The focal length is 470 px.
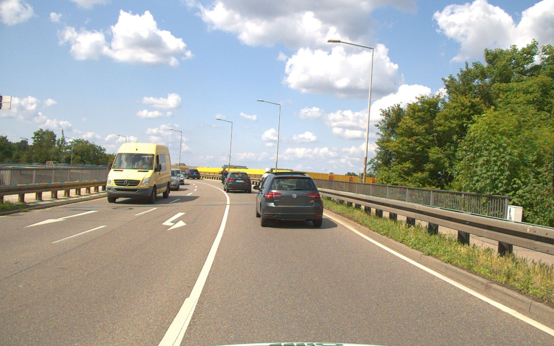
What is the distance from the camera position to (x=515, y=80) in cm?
2481

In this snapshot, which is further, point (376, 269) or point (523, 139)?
point (523, 139)

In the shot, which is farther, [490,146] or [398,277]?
[490,146]

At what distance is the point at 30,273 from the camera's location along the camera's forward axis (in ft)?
22.3

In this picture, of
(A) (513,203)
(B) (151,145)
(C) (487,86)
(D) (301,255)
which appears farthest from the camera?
(C) (487,86)

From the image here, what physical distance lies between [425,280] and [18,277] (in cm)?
575

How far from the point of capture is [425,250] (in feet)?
27.8

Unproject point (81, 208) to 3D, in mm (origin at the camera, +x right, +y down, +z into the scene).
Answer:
(-7529, 1364, 17549)

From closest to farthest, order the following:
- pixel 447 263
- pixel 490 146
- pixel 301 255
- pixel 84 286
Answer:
pixel 84 286
pixel 447 263
pixel 301 255
pixel 490 146

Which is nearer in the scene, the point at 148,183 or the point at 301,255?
the point at 301,255

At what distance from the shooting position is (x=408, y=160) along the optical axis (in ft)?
84.4

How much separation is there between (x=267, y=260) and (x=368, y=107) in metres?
20.0

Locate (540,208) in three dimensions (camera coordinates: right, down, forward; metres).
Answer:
(6.33, 0.88, 11.37)

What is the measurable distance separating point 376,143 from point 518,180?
1504 centimetres

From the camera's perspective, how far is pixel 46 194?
21.2 meters

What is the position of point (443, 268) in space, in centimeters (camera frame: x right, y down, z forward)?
(258, 150, 741)

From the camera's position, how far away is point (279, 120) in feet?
169

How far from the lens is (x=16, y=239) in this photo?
9.80 meters

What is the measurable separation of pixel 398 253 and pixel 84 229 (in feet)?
25.0

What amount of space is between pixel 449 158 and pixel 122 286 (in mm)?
19135

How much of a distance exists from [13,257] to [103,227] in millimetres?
4281

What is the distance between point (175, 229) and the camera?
11.9 meters

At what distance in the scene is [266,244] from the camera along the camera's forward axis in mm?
9929
